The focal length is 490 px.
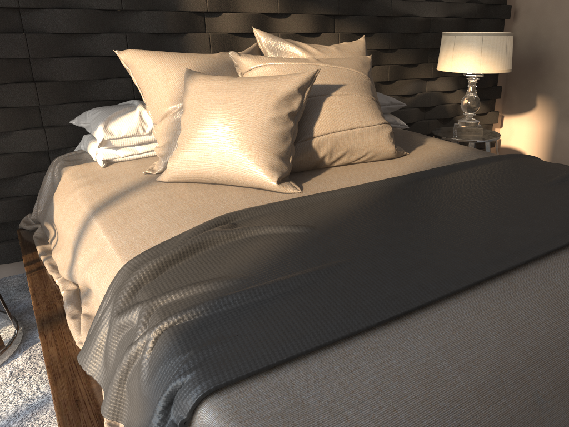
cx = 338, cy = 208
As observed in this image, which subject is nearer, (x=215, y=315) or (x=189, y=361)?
(x=189, y=361)

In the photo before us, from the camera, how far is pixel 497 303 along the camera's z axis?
1034 millimetres

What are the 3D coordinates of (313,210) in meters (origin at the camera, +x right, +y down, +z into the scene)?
(-0.07, 0.01, 1.40)

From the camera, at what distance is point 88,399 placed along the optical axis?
1.21m

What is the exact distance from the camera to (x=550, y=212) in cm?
142

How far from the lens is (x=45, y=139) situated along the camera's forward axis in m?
2.19

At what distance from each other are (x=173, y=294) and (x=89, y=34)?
1697 millimetres

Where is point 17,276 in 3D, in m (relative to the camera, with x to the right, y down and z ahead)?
(-1.54, 0.33, 2.34)

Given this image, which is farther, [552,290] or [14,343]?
[14,343]

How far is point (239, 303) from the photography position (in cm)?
98

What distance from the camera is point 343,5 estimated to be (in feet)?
9.41

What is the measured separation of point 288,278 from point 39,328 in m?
0.94

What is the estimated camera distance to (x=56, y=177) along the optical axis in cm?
210

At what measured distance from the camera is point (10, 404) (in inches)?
61.1

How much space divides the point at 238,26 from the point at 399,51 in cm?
115

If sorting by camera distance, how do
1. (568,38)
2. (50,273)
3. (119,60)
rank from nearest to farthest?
(50,273), (119,60), (568,38)

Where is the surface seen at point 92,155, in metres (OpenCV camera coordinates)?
(-1.01, -0.22, 2.01)

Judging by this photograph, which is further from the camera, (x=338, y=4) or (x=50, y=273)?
(x=338, y=4)

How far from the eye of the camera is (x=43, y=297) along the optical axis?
1.66m

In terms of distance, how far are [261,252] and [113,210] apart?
2.19 feet

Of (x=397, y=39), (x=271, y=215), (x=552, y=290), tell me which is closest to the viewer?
(x=552, y=290)

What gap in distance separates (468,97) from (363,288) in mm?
2421

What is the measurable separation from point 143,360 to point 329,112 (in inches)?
45.2
